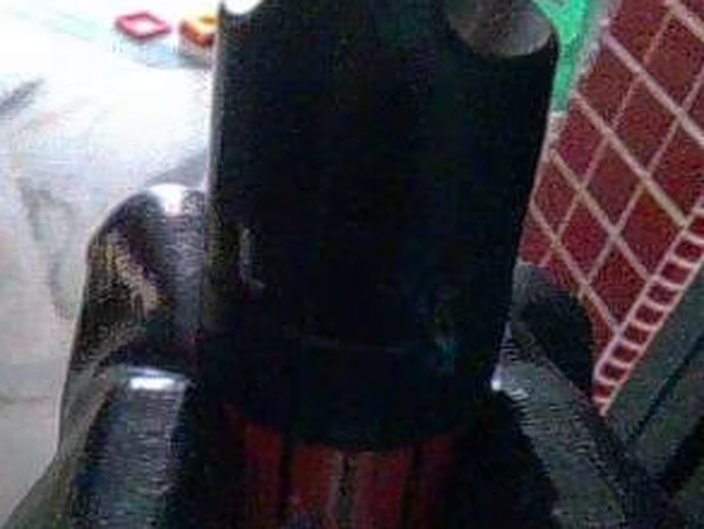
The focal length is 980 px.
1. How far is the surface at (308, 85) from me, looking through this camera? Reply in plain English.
Measured from the camera, the surface at (308, 85) is 64 millimetres away.
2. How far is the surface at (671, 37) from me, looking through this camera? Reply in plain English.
Measured from the camera, the surface at (671, 37) is 610 millimetres away.
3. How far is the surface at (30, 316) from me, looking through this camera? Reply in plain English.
Measured from the camera, the surface at (30, 316) is 971 millimetres away.
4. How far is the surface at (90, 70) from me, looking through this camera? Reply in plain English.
Measured from the camera, the surface at (90, 70) is 1292 millimetres away.
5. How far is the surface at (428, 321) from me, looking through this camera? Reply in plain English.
Measured from the camera, the surface at (428, 321) is 69 millimetres away.
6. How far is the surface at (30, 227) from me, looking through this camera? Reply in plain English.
Measured from the camera, the surface at (30, 227) is 1058 millimetres away.
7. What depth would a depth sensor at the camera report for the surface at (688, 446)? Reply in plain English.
The surface at (688, 446) sits 758 millimetres from the camera.
